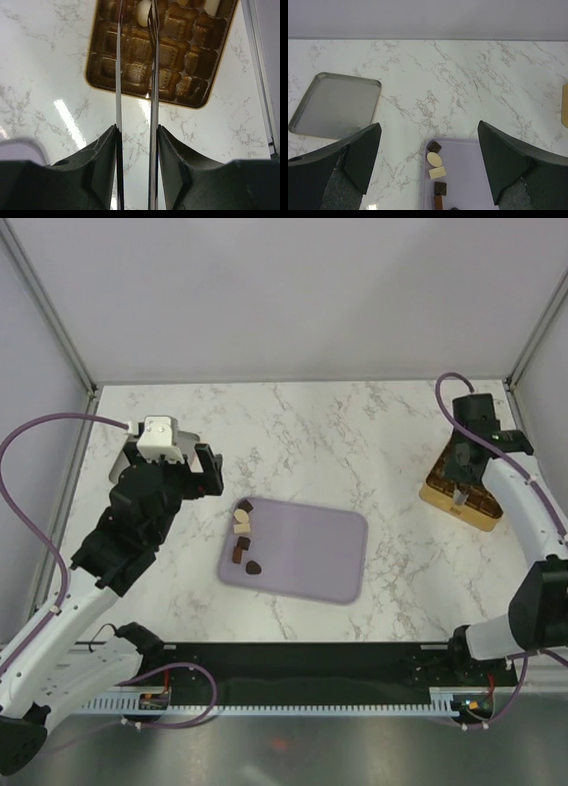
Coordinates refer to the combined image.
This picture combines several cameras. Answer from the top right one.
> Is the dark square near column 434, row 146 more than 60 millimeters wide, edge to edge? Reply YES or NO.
NO
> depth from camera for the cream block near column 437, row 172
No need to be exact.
384 millimeters
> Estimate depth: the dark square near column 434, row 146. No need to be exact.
414 millimeters
